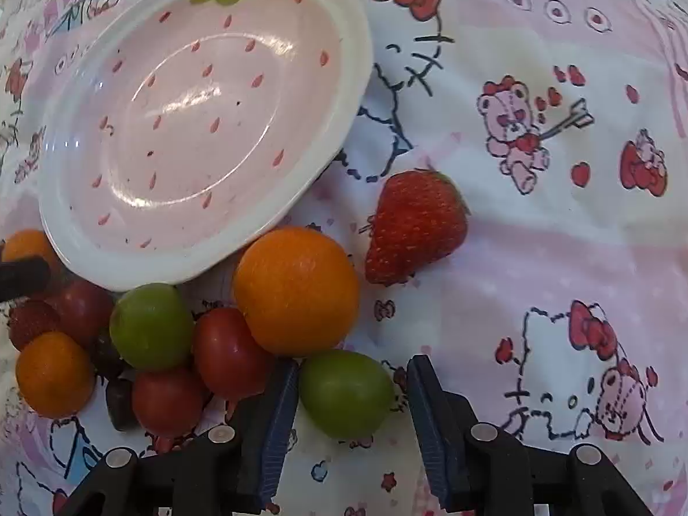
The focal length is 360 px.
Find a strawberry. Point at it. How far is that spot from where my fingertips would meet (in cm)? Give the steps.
Where the fingertips would meet: pixel (355, 374), depth ~ 12.9 cm
Strawberry: pixel (414, 227), depth ~ 10.7 cm
Ahead = object depth - fingertip depth = 10.7 - 12.9 = -2.2 cm
Right of the fingertips ~ 1.8 cm
Down from the fingertips ~ -5.1 cm
Total distance = sqrt(ahead**2 + right**2 + down**2) = sqrt((-2.2)**2 + 1.8**2 + (-5.1)**2) = 5.8 cm
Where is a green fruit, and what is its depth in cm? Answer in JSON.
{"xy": [347, 392], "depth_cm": 10.0}
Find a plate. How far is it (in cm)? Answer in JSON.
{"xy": [356, 48], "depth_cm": 12.9}
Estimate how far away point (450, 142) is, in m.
0.135
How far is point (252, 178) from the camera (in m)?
0.148
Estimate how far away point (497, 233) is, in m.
0.125
